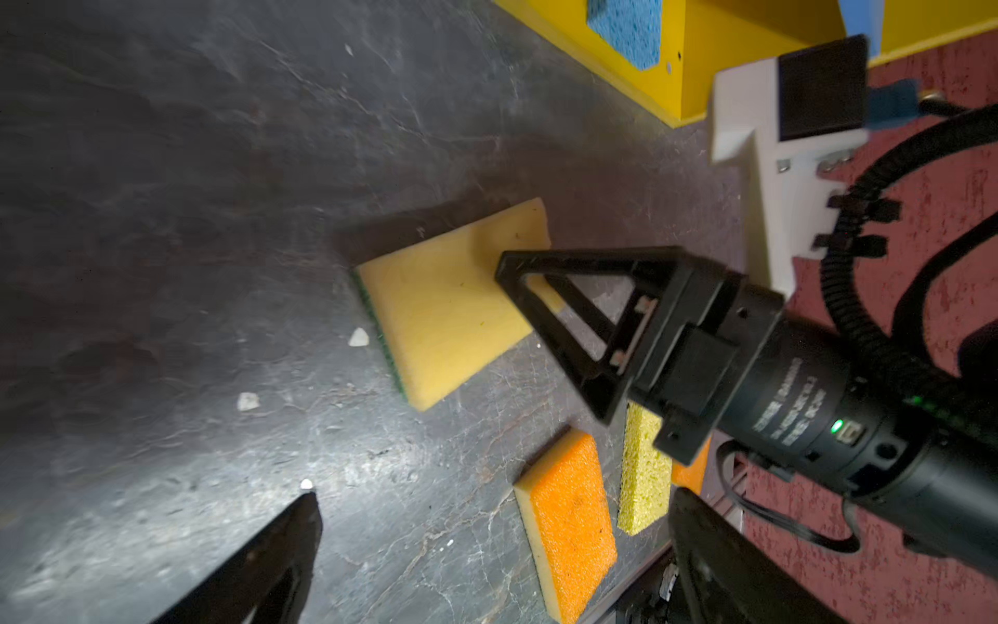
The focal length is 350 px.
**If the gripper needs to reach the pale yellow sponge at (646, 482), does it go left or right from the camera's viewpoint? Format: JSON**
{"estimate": "right"}

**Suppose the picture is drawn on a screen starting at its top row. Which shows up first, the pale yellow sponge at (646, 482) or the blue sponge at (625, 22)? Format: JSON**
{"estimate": "the blue sponge"}

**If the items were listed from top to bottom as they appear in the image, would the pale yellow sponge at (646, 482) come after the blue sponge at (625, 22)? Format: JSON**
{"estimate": "yes"}

